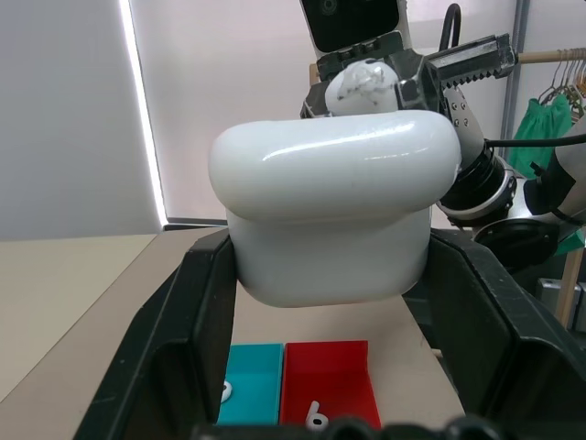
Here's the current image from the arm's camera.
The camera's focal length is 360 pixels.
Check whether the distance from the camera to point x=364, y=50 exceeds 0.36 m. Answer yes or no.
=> no
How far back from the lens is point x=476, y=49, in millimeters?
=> 123 mm
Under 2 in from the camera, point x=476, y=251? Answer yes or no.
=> no
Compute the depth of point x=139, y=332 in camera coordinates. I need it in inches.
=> 2.5 in
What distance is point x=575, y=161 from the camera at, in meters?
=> 0.266 m
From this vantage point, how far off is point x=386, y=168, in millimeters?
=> 72 mm
